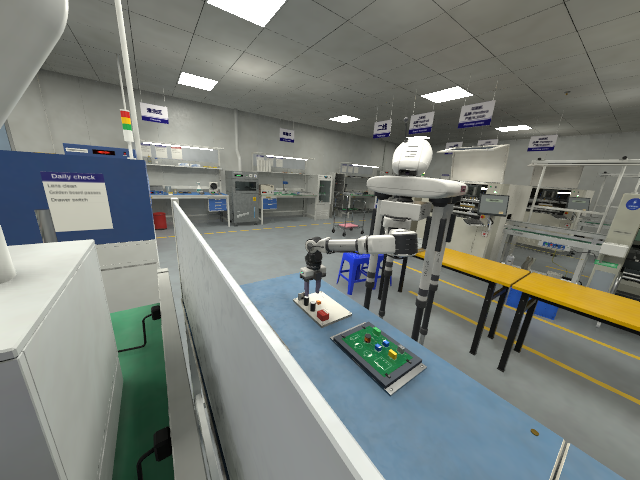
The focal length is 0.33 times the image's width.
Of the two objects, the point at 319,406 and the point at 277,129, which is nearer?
the point at 319,406

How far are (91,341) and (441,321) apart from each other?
8.873 feet

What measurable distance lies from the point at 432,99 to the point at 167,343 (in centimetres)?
533.8

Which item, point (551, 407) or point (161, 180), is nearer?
point (551, 407)

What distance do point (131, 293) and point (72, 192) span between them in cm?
59.8

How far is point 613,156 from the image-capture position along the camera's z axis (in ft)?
19.567

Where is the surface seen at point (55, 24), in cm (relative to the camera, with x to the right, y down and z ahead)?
(-35.0, -28.5, 30.6)

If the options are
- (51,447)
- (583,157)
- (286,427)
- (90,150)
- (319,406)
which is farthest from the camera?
(583,157)

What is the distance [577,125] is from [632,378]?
6385mm

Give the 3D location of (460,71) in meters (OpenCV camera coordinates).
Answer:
(1.947, -2.335, 3.201)

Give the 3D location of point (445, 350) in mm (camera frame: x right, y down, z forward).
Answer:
(1091, 961, 2008)

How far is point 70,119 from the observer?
438.4cm

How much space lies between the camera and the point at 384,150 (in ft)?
30.661

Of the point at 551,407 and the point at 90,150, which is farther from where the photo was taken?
the point at 90,150

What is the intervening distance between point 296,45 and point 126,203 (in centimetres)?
278.4

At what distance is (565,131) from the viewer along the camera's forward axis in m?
6.084

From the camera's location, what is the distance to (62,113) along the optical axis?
4.309 m

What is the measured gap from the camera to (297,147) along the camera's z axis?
283.10 inches

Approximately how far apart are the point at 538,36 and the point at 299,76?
2.935 m

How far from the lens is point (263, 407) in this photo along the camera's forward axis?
0.220 metres

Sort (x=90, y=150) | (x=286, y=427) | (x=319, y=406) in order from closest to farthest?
1. (x=319, y=406)
2. (x=286, y=427)
3. (x=90, y=150)

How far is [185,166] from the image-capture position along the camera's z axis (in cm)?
536.7

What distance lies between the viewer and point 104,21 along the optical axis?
2.566 m
